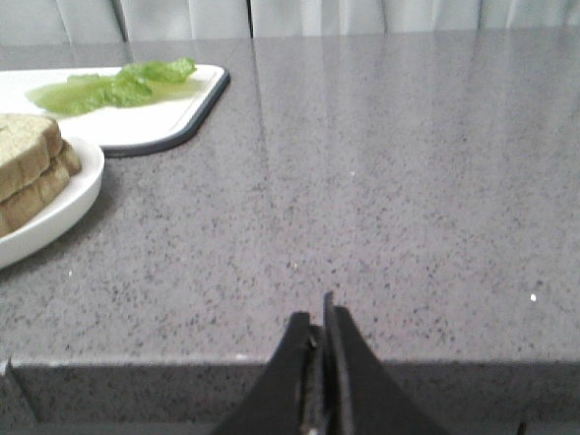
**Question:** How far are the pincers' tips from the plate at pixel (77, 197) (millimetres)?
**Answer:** 209 mm

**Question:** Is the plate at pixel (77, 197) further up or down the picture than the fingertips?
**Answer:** up

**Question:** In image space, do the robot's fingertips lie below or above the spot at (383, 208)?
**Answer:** below

